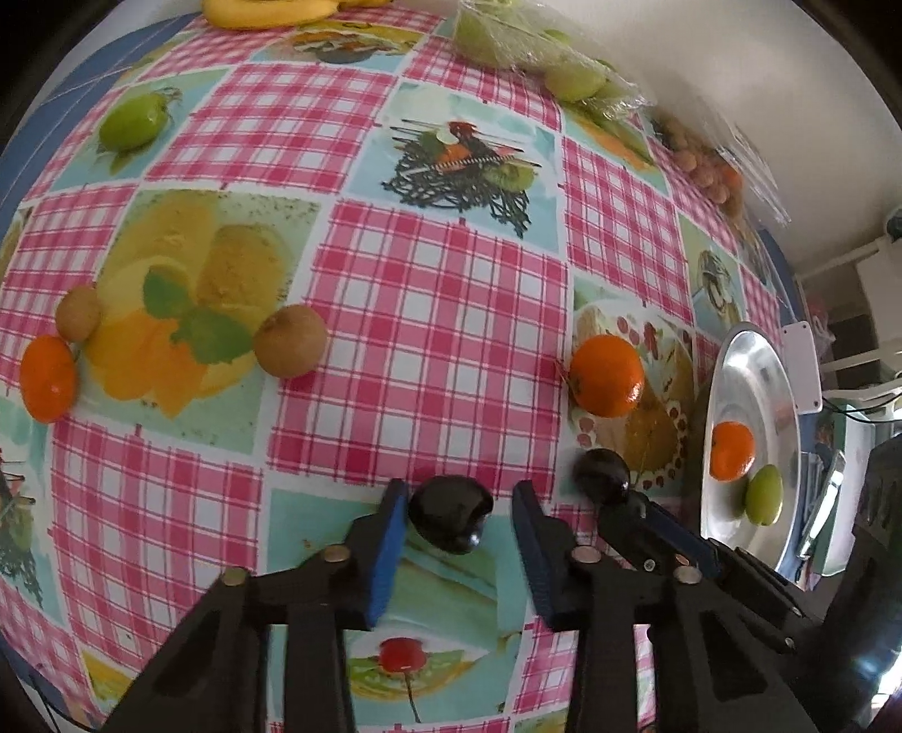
Question: I want to know how far the brown round kiwi-like fruit at column 291, row 341 is from the lone dark heart-shaped cherry at column 451, row 513. [m]
Answer: ~0.078 m.

Question: What does the lone dark heart-shaped cherry measure across (m)?
Answer: ~0.028 m.

Question: Distance of the pink-checked picture tablecloth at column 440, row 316 from the lens (m)?
Answer: ~0.145 m.

